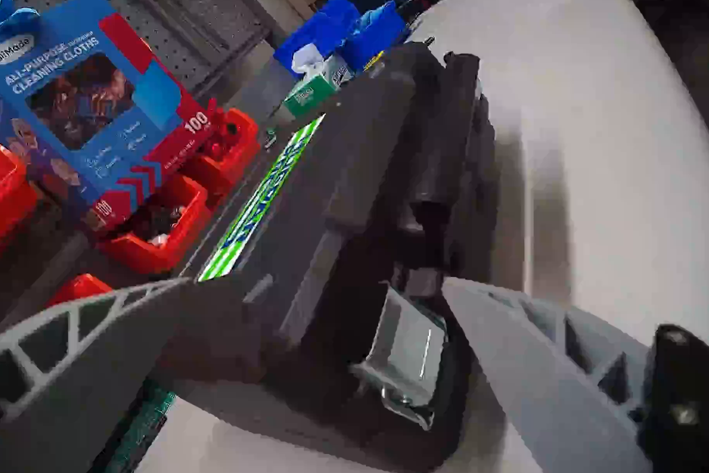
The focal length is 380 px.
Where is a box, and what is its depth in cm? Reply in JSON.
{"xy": [76, 93], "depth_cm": 38.7}
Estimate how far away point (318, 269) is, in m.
0.142
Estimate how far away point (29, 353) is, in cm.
6.4
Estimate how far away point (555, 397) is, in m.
0.063
